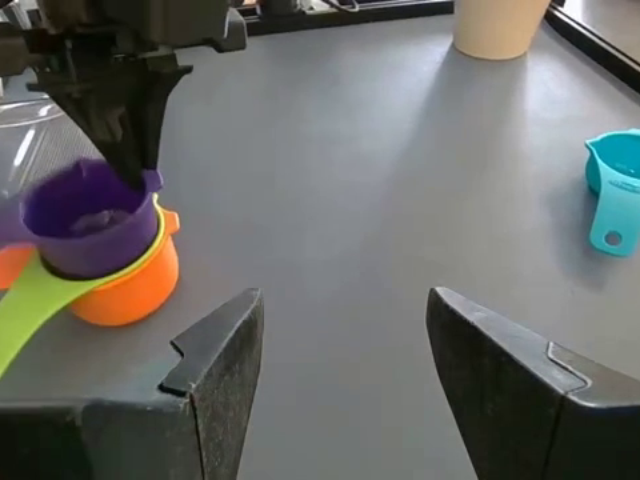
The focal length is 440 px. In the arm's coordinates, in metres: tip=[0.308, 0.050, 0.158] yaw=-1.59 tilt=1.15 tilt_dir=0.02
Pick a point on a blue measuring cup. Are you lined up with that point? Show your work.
Blue measuring cup: at (635, 166)
Going straight down, the gripper lands: below the image
Offset right in the image ≈ 0.246 m
Offset up in the image ≈ 0.241 m
Image right, in the arm's axes = (cos(yaw), sin(yaw)) = (cos(-1.59), sin(-1.59)) = (-0.019, -1.000)
Image up, in the arm's axes = (-sin(yaw), cos(yaw)) = (1.000, -0.019)
Move = offset right · image right + offset up · image up = 0.246 · (-0.019, -1.000) + 0.241 · (1.000, -0.019) = (0.236, -0.251) m
Goal = tip + move = (0.308, 0.050) + (0.236, -0.251) = (0.544, -0.201) m
Length of the move = √(0.236² + (-0.251)²) = 0.345 m
Lined up (within 0.02 m)? 0.345 ≥ 0.02, so no
